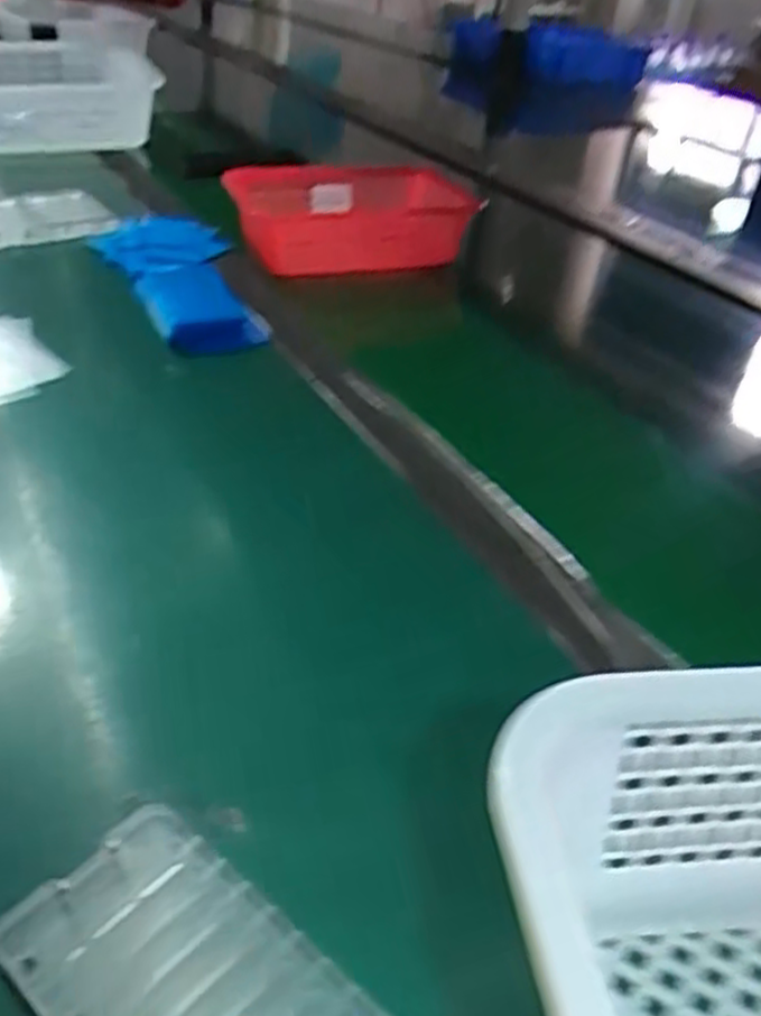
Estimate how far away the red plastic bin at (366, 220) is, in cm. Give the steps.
Endpoints: (238, 217), (480, 208)
Actual size ≈ 23.7 cm
Apparent size = √((480 - 238)² + (217 - 208)²) = 242 px
Focal length ≈ 840 px
Depth = focal length × actual size / apparent size = 840 × 23.7 / 242 = 82.3 cm
